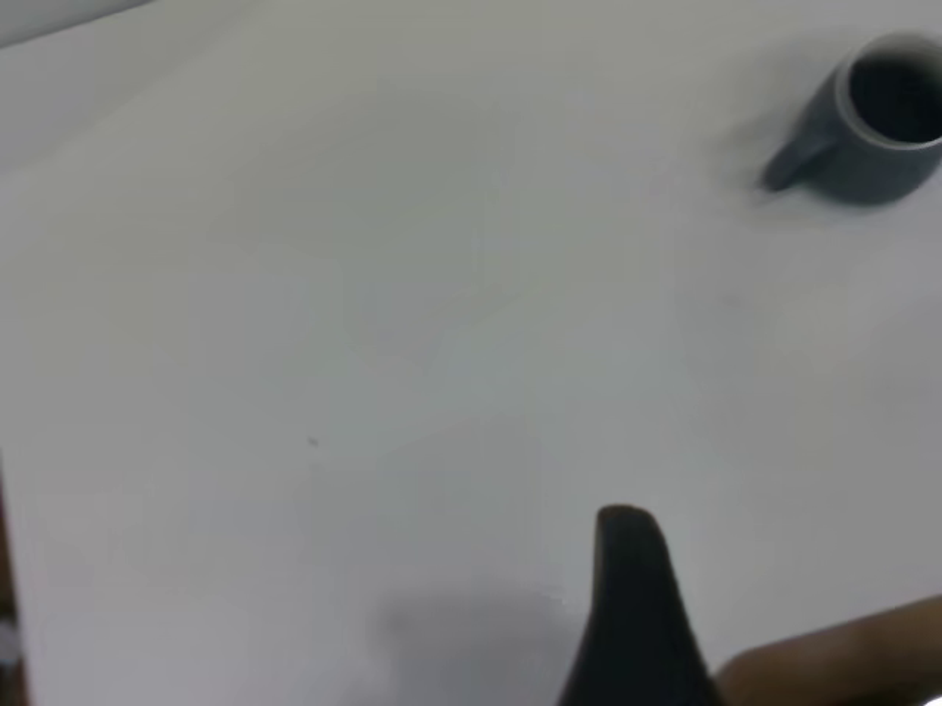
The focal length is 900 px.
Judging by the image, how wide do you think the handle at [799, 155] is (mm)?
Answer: 24 mm
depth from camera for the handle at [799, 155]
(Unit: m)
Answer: 0.595 m
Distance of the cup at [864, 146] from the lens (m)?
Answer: 0.553 m
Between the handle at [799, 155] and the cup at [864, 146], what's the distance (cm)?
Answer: 4.9 cm
